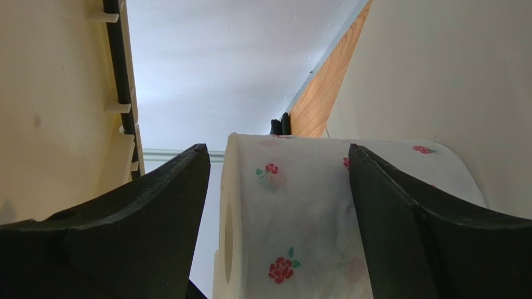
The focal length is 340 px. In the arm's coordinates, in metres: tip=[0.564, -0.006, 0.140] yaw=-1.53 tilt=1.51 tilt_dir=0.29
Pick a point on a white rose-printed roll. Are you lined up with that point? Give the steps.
White rose-printed roll: at (296, 223)
Spot straight below the gripper: (279, 151)
Gap right in the image ≈ 0.012 m
Gap up in the image ≈ -0.032 m
Image right, in the arm's axes = (cos(yaw), sin(yaw)) = (cos(-1.53), sin(-1.53)) = (0.041, -0.999)
Image up, in the arm's axes = (-sin(yaw), cos(yaw)) = (0.999, 0.041)
Move = gap right * image right + gap up * image up = 0.012 * (0.041, -0.999) + (-0.032) * (0.999, 0.041) = (-0.031, -0.013) m
Target = tip + move = (0.564, -0.006) + (-0.031, -0.013) = (0.533, -0.019) m
Length of the move = sqrt((-0.031)^2 + (-0.013)^2) = 0.034 m
Lined up (within 0.02 m)? 0.034 >= 0.02, so no
